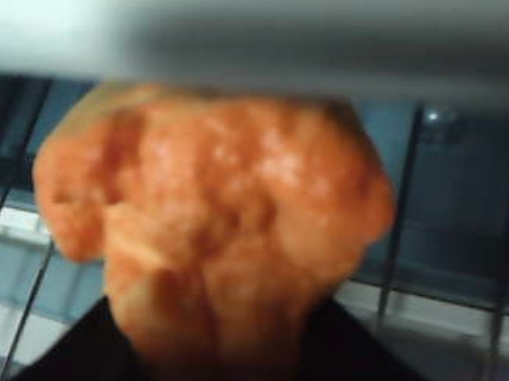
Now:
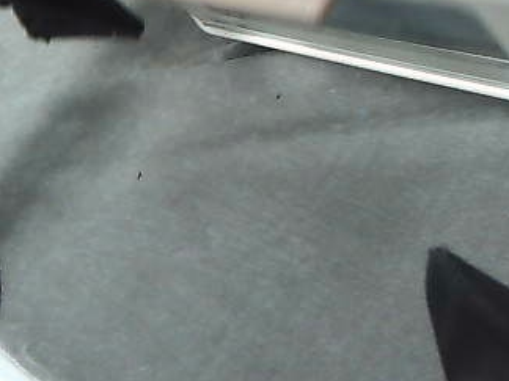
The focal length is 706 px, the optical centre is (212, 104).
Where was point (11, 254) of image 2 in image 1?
out of view
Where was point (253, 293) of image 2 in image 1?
out of view
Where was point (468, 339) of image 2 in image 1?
on the gripper
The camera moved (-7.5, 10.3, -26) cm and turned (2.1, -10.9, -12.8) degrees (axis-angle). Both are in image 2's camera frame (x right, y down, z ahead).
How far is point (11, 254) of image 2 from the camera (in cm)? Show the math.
Same point in image 1: out of view, so can't triangulate
Depth ≈ 55.9 cm
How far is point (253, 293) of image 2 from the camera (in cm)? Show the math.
Same point in image 1: out of view, so can't triangulate
Depth ≈ 44.3 cm
